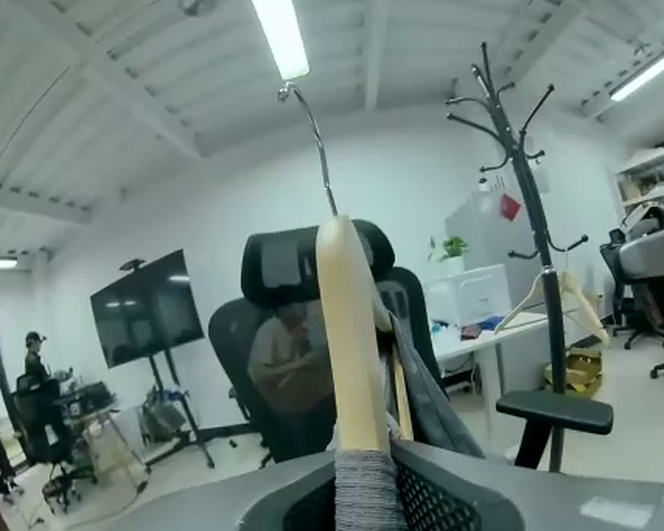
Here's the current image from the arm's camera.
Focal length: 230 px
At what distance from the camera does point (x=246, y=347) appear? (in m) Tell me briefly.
0.43 metres, roughly.
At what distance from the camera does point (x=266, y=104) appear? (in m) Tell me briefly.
1.97 metres, roughly.
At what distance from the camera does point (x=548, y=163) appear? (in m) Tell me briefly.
1.64 metres, roughly.
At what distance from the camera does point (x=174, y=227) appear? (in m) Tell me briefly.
2.12 metres, roughly.
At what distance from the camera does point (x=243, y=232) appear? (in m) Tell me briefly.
2.03 metres, roughly.
